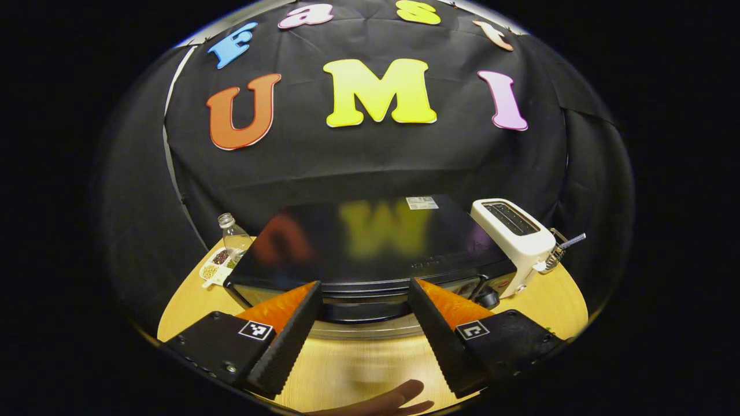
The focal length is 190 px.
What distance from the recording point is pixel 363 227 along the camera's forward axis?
239mm

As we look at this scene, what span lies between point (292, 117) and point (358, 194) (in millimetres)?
348

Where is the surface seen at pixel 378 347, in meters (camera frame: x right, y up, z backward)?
(0.019, -0.245, -0.219)

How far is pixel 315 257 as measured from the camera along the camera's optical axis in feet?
0.624

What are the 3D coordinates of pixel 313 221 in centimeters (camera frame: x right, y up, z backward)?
(-7.9, -1.6, -26.3)

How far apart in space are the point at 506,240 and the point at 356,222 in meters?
0.243

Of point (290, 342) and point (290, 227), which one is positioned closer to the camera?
point (290, 342)

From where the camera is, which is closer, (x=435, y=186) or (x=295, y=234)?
(x=295, y=234)

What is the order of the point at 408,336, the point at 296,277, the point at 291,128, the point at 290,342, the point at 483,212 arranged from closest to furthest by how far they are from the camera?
the point at 290,342 < the point at 296,277 < the point at 408,336 < the point at 483,212 < the point at 291,128

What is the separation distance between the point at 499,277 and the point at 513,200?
62.8 centimetres

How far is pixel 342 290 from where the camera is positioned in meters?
0.148

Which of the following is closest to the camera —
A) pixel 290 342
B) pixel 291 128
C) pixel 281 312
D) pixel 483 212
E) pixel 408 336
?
pixel 290 342

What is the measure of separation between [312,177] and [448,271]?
499mm

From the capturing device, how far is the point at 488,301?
14.9cm

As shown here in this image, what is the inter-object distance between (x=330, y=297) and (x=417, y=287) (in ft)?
0.243

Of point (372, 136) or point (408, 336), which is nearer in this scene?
point (408, 336)

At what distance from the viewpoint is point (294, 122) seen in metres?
0.466

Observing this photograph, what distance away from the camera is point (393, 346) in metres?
0.217

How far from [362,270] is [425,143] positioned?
18.34 inches

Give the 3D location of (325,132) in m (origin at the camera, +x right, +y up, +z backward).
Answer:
(-0.123, 0.268, -0.489)

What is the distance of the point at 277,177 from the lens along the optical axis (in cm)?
54.0

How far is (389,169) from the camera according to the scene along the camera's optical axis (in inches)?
20.99

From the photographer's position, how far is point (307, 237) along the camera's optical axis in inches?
8.92
